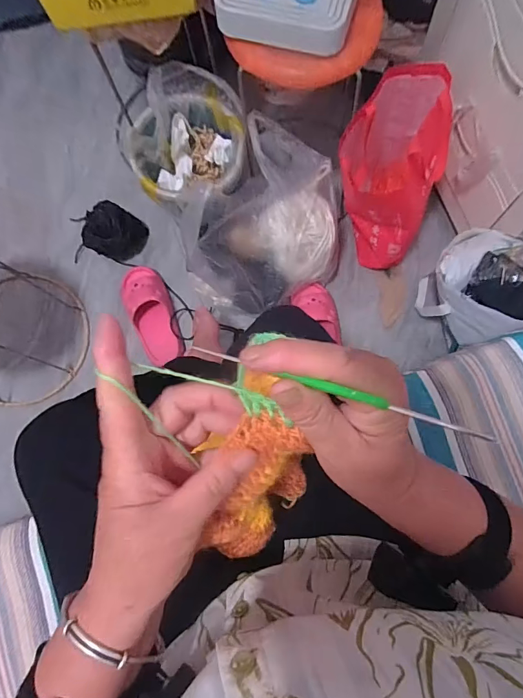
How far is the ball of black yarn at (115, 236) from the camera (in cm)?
107.5
